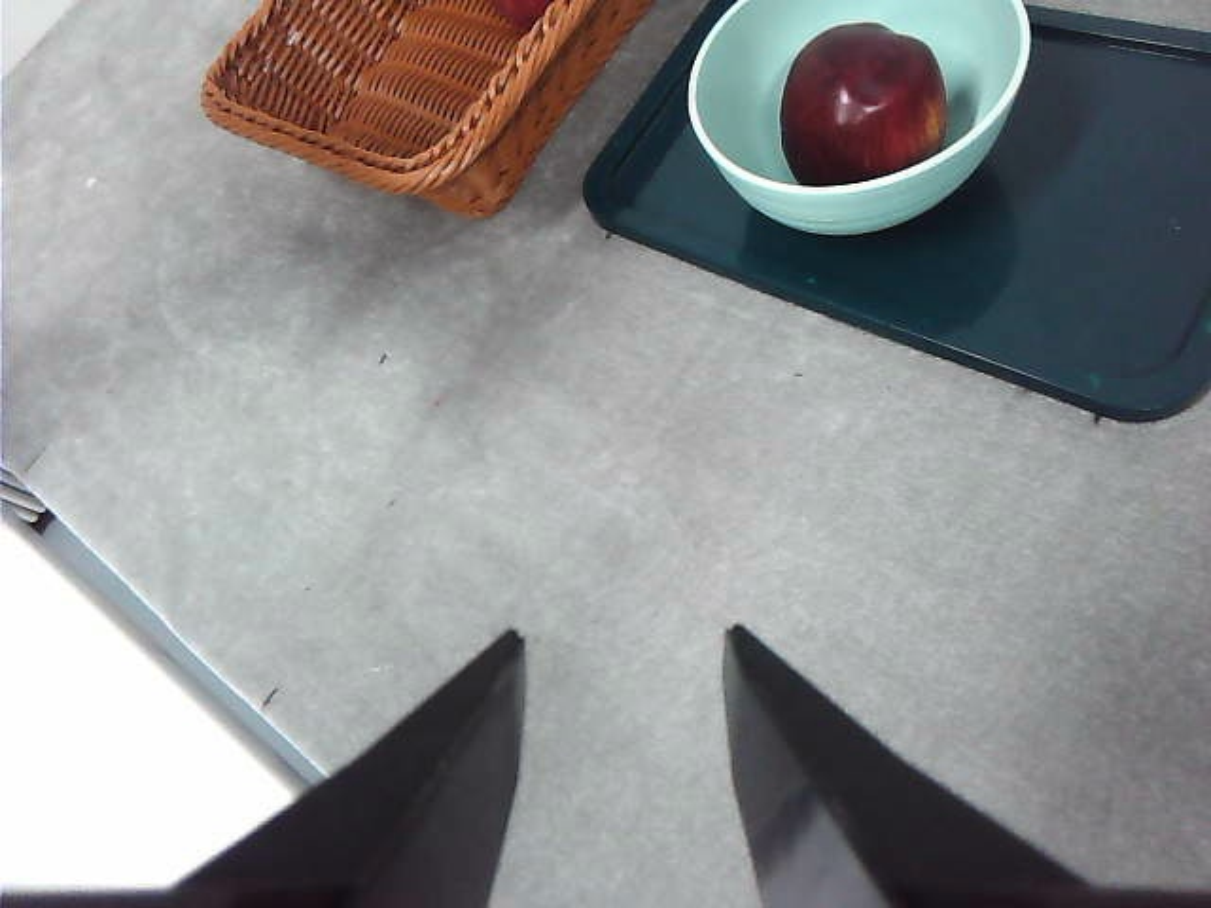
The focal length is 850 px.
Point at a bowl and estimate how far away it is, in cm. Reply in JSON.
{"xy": [755, 144], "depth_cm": 35.7}
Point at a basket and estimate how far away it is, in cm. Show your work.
Location: (407, 97)
Edge pixels: (203, 108), (570, 108)
Span in pixels = 570 − 203 = 367 px
Real span ≈ 18.6 cm
Distance = focal length × real span ÷ span in pixels = 850 × 18.6 ÷ 367 = 43.1 cm
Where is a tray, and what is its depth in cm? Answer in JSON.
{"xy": [1062, 248], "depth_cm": 31.5}
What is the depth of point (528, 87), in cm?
37.0
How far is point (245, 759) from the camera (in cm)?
34.6
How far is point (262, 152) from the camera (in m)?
0.506
